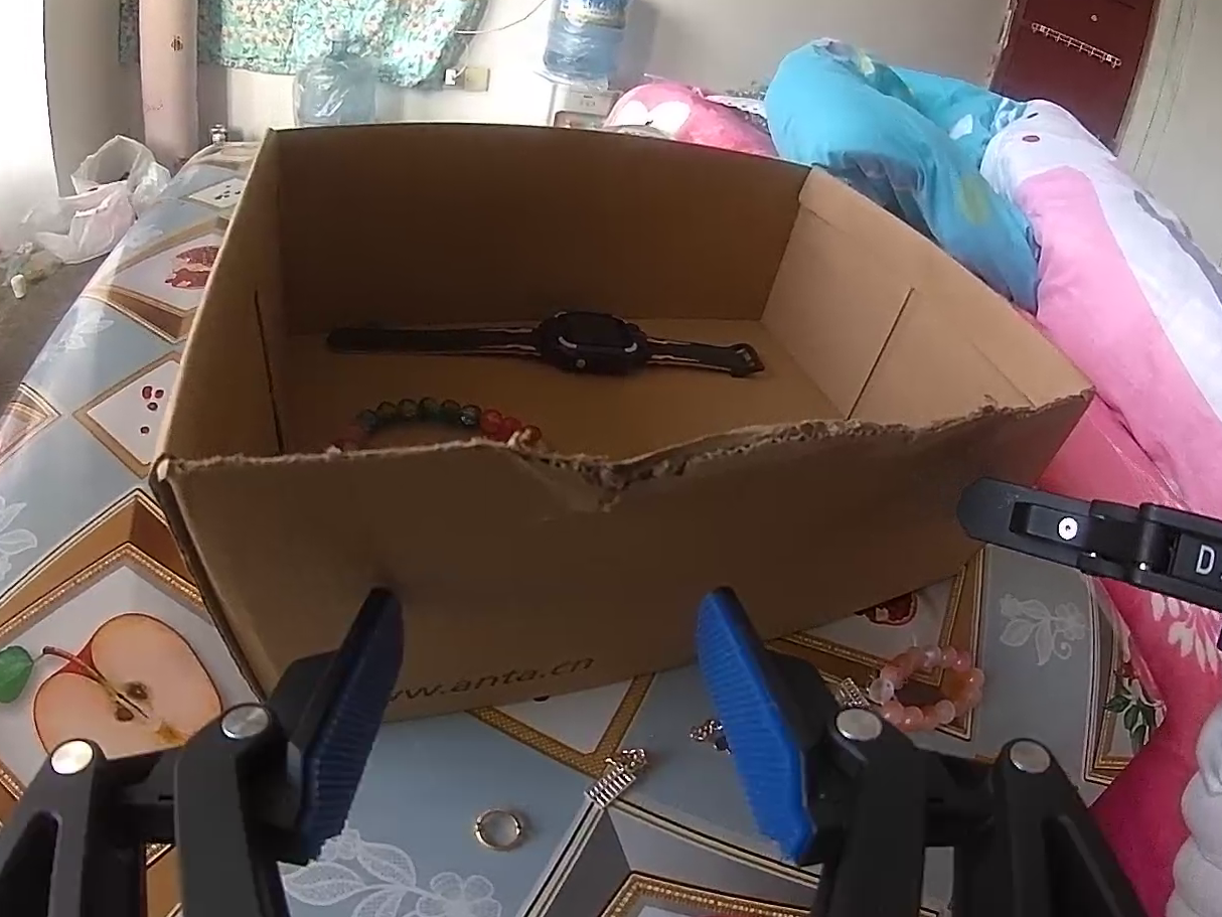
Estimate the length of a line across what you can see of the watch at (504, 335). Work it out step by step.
Actual size ≈ 22.1 cm
Opposite edges: (364, 325), (758, 355)
Apparent size = √((758 - 364)² + (355 - 325)²) = 395 px
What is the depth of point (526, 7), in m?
1.661
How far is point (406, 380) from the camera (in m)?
0.289
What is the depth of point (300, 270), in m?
0.281
